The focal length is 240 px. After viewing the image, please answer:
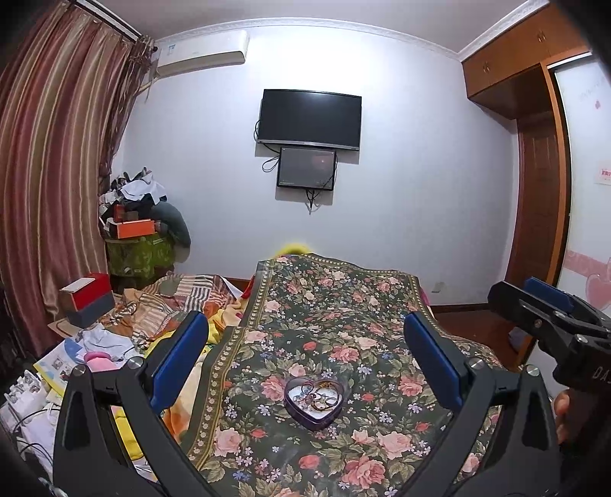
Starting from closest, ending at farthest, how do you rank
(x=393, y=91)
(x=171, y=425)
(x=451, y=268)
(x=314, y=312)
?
(x=171, y=425), (x=314, y=312), (x=393, y=91), (x=451, y=268)

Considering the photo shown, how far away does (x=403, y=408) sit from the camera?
32.3 centimetres

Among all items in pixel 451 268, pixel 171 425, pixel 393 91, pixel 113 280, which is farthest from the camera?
pixel 451 268

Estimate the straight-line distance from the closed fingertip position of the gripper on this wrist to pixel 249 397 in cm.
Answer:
31.8

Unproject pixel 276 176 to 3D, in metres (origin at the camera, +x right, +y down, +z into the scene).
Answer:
(-0.217, -0.513, 1.649)

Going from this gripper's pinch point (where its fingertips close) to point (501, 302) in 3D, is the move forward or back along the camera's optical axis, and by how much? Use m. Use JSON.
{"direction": "back", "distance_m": 0.041}

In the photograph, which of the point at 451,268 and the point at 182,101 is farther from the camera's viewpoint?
the point at 451,268

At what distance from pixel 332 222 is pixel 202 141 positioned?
120.3 centimetres

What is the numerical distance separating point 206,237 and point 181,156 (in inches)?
27.78

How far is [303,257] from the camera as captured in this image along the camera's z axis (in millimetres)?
1058

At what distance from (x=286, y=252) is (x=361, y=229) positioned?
1.917 ft

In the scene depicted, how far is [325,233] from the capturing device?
1744 mm

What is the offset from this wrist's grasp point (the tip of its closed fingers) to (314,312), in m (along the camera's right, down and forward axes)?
(0.026, 0.194, 0.658)

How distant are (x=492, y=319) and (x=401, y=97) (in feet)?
7.290

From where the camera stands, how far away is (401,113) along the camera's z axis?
60.21 inches

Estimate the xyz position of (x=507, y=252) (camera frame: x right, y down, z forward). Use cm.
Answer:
(203.8, 5.7, 173.2)

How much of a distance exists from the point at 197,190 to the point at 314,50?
4.898ft

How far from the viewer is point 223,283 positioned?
45.46 inches

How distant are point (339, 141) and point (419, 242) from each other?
3.311ft

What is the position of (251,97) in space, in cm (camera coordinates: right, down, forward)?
(-42.4, -114.6, 151.3)

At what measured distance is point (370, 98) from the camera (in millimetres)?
1510

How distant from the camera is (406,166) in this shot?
1624mm

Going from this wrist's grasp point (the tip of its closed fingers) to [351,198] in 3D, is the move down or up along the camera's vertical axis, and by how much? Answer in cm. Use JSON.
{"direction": "up", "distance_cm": 39.0}

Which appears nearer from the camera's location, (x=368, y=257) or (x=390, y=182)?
(x=390, y=182)

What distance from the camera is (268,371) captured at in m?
0.409

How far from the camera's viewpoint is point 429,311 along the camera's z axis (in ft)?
2.939
